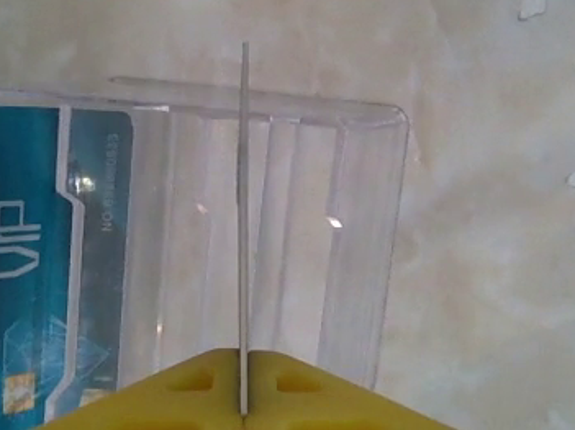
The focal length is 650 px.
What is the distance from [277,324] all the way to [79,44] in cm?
11.2

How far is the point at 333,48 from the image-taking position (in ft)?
0.63

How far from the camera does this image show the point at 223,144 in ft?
0.67

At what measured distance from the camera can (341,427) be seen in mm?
75

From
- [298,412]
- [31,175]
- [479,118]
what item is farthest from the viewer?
[479,118]

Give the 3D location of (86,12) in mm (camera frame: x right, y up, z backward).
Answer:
(-65, 66, -199)

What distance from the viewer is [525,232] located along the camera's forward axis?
0.20 meters

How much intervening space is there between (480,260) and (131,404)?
0.487 ft

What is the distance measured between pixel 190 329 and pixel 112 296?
4.5 centimetres

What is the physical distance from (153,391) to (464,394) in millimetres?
156

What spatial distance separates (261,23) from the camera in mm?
194

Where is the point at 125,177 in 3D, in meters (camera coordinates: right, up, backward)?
(-0.044, 0.010, -0.172)

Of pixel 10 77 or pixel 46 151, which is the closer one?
pixel 46 151

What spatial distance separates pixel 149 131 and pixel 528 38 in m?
0.12

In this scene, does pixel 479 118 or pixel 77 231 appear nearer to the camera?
pixel 77 231

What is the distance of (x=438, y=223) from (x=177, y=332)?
0.09 metres

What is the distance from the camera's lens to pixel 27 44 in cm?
20.4

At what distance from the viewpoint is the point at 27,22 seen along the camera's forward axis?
20.2 centimetres

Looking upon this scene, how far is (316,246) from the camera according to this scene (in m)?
0.21

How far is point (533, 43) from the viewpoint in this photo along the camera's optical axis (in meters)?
0.19

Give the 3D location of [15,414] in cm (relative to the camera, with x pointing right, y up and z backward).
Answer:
(-7.3, -5.3, -17.2)

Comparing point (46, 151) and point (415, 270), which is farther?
point (415, 270)

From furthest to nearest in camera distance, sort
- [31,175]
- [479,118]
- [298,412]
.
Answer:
[479,118]
[31,175]
[298,412]
